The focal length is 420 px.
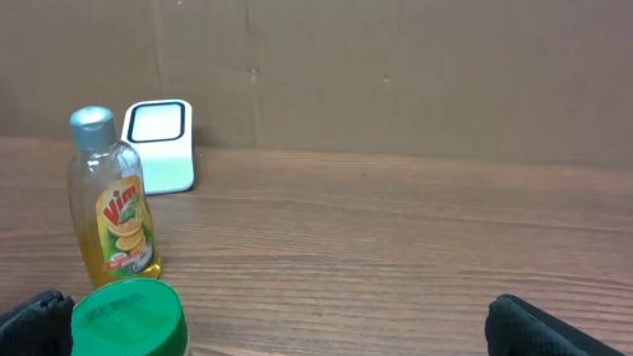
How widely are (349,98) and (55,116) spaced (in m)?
0.505

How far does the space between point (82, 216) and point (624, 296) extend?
1.499 feet

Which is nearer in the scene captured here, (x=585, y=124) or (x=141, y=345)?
(x=141, y=345)

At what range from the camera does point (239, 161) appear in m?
0.608

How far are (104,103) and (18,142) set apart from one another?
174 millimetres

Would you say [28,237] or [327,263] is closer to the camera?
[327,263]

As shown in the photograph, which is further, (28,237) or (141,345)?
(28,237)

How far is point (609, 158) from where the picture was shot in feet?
1.940

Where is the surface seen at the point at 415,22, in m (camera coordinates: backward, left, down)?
(-0.543, -0.129, -0.204)

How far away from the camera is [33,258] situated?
1.313 feet

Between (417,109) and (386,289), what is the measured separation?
1.006 ft

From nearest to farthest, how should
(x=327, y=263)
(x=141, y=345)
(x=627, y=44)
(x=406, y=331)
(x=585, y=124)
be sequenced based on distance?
1. (x=141, y=345)
2. (x=406, y=331)
3. (x=327, y=263)
4. (x=627, y=44)
5. (x=585, y=124)

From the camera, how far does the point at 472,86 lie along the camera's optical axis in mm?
571

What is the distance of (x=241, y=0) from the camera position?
1.832ft

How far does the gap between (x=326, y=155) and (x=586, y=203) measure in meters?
0.335

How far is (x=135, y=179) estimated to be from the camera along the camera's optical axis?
12.86 inches

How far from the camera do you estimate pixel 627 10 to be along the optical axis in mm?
509

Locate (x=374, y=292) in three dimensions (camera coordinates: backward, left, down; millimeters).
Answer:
(-368, -50, 100)

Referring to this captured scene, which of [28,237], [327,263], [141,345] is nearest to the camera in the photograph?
[141,345]

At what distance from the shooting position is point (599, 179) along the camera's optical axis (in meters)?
0.563

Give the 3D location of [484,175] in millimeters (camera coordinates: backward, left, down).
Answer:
(-573, -225, -4)

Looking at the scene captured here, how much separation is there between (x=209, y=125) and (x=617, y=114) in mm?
571

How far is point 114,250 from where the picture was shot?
0.329 m
